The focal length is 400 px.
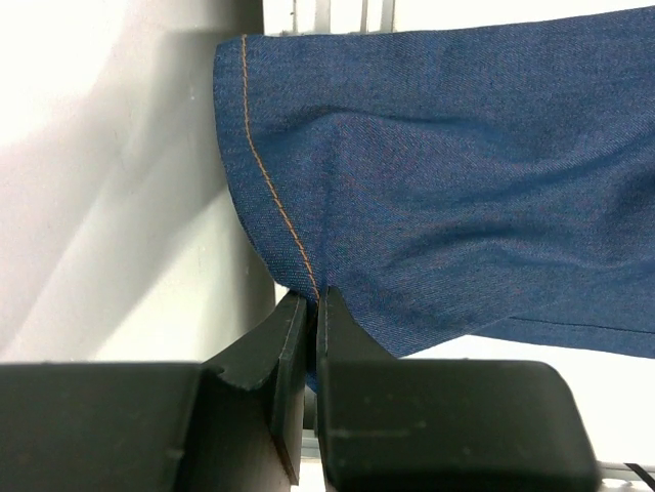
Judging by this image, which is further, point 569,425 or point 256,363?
point 256,363

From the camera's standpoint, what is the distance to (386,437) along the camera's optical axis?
2.9 cm

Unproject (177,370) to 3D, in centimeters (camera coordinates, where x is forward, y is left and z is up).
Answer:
(3.7, 1.4, -1.1)

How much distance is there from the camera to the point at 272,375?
0.071 m

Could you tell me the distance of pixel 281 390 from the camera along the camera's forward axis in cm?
7.9

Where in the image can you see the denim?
(461, 185)

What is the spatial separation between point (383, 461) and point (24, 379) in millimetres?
29

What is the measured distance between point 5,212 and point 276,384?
0.126m

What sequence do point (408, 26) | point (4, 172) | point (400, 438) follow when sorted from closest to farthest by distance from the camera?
1. point (400, 438)
2. point (4, 172)
3. point (408, 26)

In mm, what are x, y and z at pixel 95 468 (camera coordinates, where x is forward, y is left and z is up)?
(28, 17, -15)

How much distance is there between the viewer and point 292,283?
0.452 ft

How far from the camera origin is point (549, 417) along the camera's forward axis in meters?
0.030

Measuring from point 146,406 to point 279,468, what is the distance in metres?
0.057

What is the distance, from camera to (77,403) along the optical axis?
31 millimetres

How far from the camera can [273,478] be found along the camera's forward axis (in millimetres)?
75

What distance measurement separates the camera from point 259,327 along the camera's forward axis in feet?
0.332

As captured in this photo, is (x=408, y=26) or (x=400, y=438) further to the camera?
(x=408, y=26)

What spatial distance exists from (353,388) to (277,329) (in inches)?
2.63
